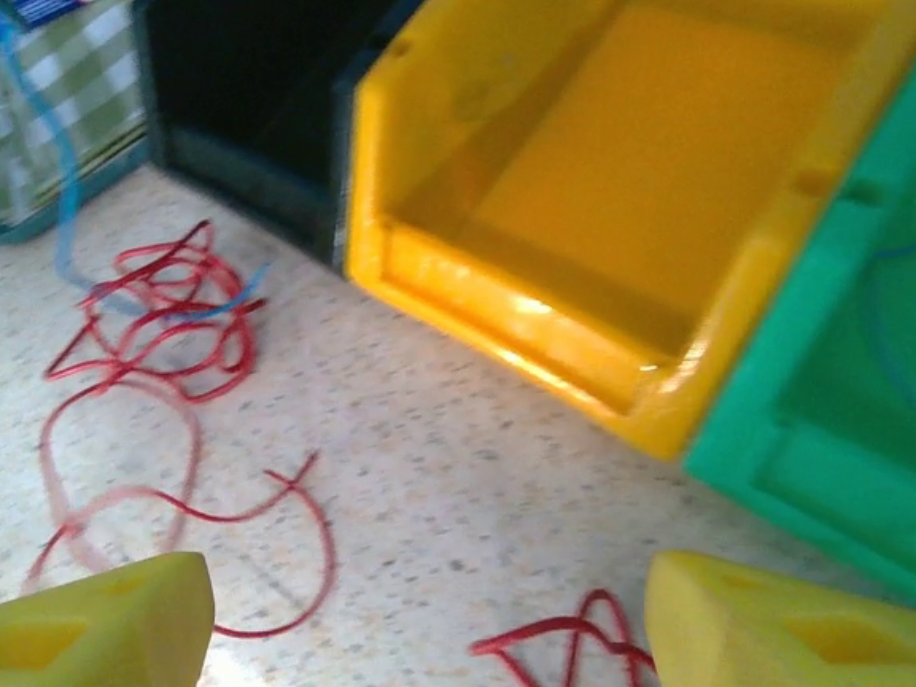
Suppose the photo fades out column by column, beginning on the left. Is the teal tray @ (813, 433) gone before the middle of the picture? no
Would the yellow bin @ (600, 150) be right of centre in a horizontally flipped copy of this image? no
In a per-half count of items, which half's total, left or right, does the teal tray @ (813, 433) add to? right
